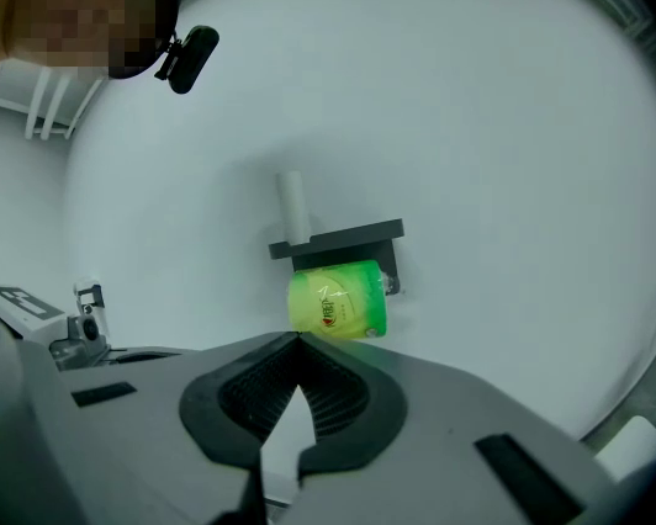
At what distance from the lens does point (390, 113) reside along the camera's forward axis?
0.258 meters

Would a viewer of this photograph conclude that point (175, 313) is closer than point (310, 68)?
No

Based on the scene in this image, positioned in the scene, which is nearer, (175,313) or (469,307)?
(469,307)

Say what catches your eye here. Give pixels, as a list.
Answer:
- roll (337, 302)

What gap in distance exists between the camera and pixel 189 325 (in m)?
0.343

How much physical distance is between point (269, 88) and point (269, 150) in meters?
0.154

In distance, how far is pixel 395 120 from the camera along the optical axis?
25.9cm

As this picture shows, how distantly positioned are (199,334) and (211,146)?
16.15 inches

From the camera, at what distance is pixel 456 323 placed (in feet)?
0.943

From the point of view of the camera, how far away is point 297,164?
28.8cm

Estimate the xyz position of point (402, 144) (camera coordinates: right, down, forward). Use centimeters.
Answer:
(12.7, -18.8, 26.6)

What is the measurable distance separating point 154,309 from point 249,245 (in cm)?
34.3

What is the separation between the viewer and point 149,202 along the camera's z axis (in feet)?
1.082

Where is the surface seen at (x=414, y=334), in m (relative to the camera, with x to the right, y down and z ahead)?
(0.144, 0.119, 0.294)

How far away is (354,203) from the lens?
0.956 feet

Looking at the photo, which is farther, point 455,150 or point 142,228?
point 142,228

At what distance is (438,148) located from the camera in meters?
0.256

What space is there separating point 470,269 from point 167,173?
2.163 feet
